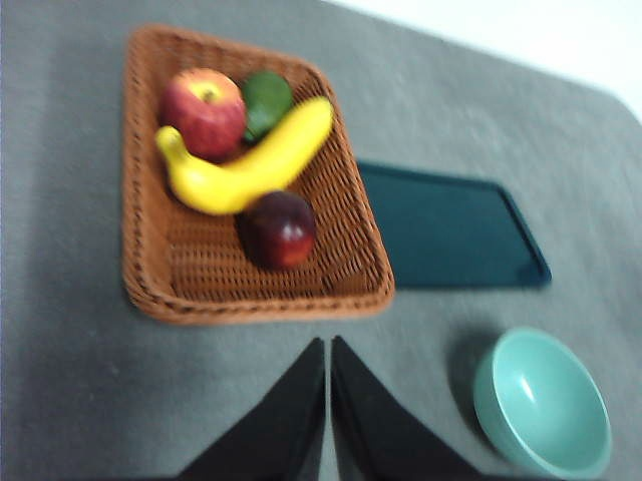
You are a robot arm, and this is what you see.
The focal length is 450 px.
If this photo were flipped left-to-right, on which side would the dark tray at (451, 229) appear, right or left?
left

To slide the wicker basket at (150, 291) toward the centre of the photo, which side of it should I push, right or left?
left

